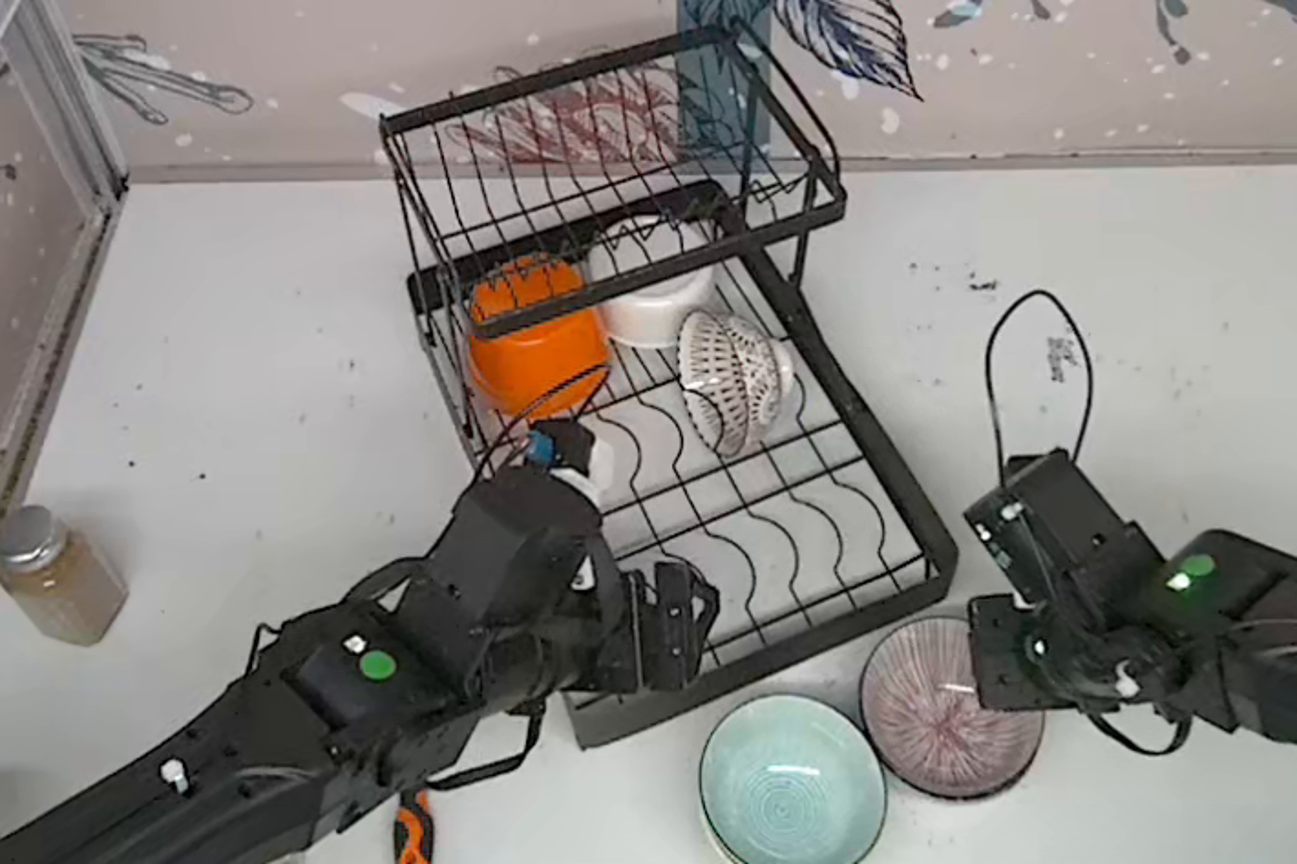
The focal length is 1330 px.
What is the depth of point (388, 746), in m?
0.552
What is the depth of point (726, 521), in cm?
97.2
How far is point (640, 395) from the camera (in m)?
1.043
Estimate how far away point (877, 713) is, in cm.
85.9
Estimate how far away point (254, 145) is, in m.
1.239
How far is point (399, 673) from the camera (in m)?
0.579
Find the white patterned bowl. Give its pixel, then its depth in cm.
(722, 375), 104.6 cm
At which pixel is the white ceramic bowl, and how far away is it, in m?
(662, 311), 1.047 m
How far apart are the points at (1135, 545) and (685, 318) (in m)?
0.427
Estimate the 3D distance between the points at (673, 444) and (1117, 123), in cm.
55.2
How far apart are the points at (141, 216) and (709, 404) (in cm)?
57.1
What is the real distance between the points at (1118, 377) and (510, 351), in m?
0.494
